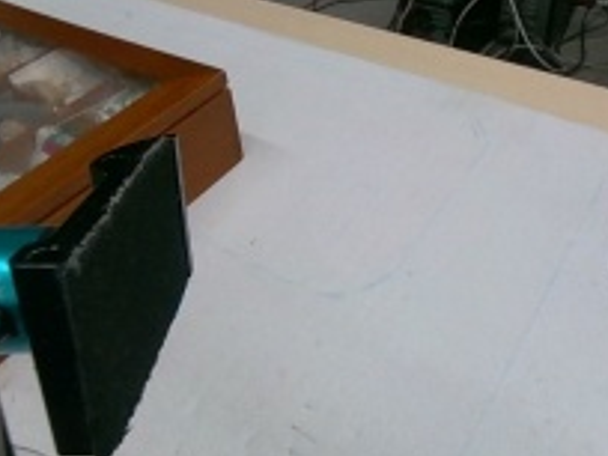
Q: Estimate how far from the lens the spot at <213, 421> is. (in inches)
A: I'd estimate 11 inches.
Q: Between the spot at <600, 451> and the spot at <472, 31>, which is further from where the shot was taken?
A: The spot at <472, 31> is farther.
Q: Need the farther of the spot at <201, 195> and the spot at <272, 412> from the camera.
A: I think the spot at <201, 195>.
